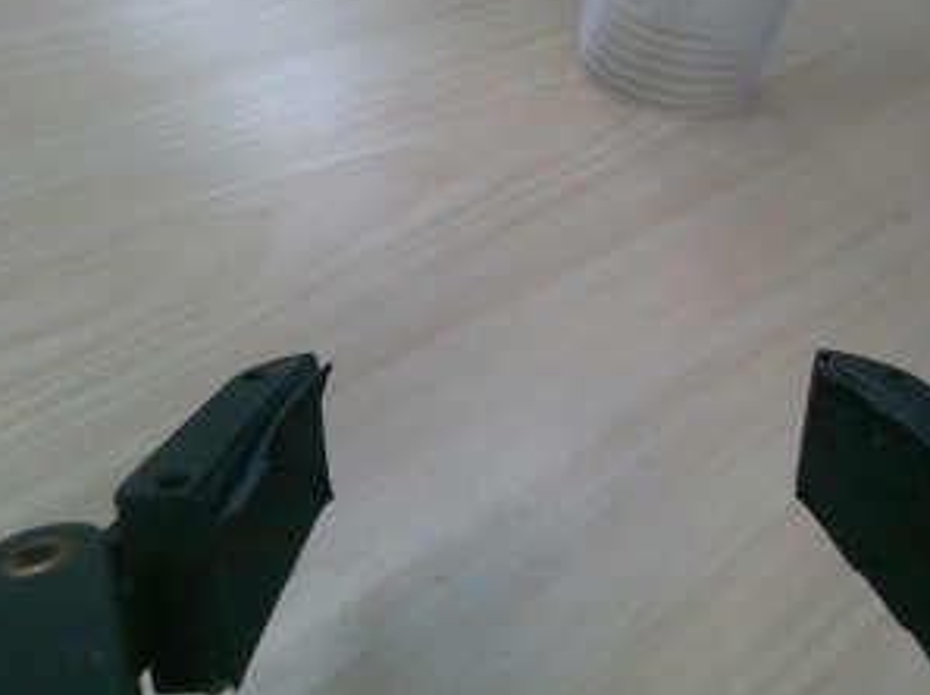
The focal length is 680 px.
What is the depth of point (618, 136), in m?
0.230
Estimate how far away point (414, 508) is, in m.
0.147
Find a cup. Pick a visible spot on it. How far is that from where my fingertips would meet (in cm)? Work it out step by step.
Where the fingertips would meet: at (556, 396), depth ≈ 11.4 cm
Cup: at (674, 36), depth ≈ 21.9 cm
Ahead = object depth − fingertip depth = 21.9 − 11.4 = 10.5 cm
Right of the fingertips ≈ 4.7 cm
Down from the fingertips ≈ -10.9 cm
Total distance = √(ahead² + right² + down²) = √(10.5² + 4.7² + (-10.9)²) = 15.8 cm
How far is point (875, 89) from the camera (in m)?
0.263
